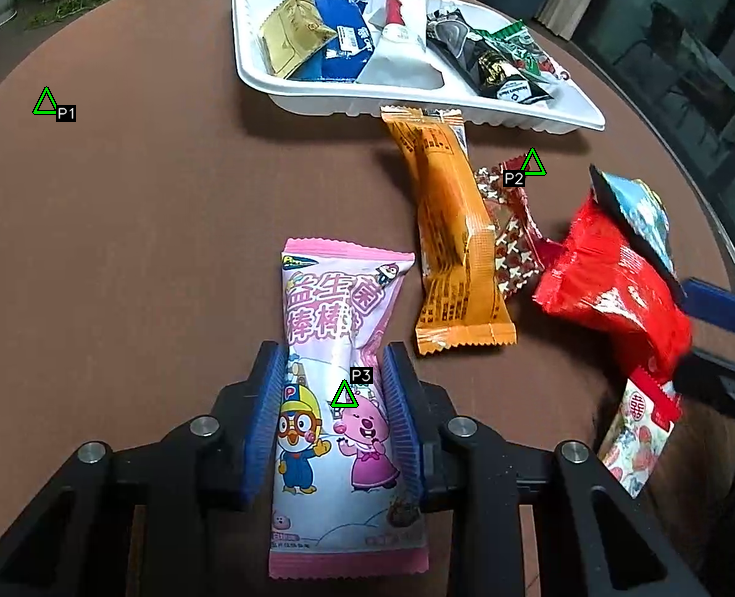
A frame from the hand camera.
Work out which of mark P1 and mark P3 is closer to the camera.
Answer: mark P3
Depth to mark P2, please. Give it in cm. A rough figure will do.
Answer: about 23 centimeters
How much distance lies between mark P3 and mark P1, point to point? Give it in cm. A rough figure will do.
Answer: about 26 centimeters
